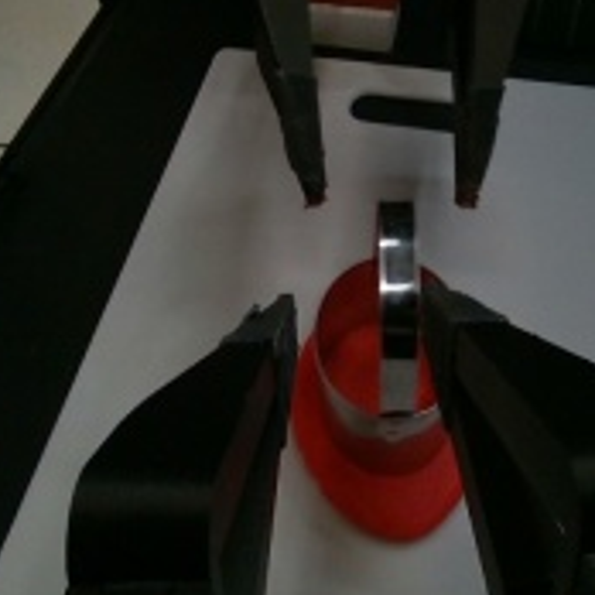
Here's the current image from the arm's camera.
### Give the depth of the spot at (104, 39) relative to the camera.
Seen from the camera, the spot at (104, 39) lies at a depth of 389 mm.

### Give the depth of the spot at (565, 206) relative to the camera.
Seen from the camera, the spot at (565, 206) lies at a depth of 275 mm.

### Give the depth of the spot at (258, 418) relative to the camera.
Seen from the camera, the spot at (258, 418) lies at a depth of 99 mm.

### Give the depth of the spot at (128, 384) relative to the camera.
Seen from the camera, the spot at (128, 384) lies at a depth of 256 mm.

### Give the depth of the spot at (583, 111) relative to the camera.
Seen from the camera, the spot at (583, 111) lies at a depth of 306 mm.

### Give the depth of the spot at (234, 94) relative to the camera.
Seen from the camera, the spot at (234, 94) lies at a depth of 345 mm.

